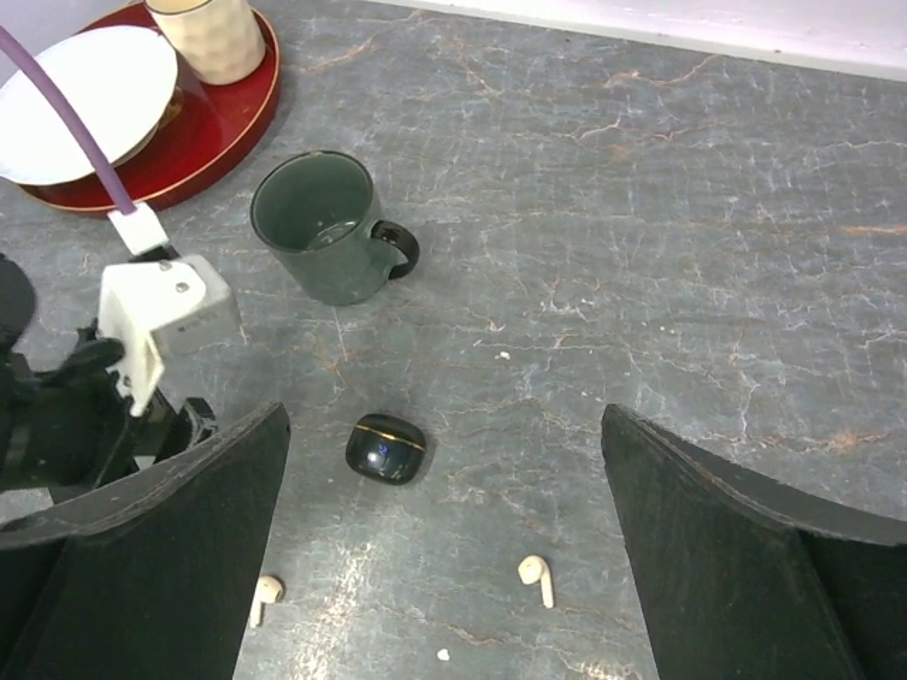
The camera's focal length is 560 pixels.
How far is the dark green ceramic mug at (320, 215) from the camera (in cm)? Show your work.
Actual span ≈ 11.6 cm
Endpoints: (284, 164), (375, 292)
Apparent span = sqrt((375 - 284)^2 + (292 - 164)^2) = 157 px
Distance from the camera = focal length * actual span / apparent span = 560 * 11.6 / 157 = 41.4 cm
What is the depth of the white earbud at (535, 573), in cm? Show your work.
Actual span ≈ 2.7 cm
Endpoints: (523, 560), (553, 592)
Apparent span = sqrt((553 - 523)^2 + (592 - 560)^2) = 44 px
Distance from the camera = focal length * actual span / apparent span = 560 * 2.7 / 44 = 34.4 cm
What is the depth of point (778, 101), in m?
0.476
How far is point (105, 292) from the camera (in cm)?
26.1
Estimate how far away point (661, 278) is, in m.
0.423
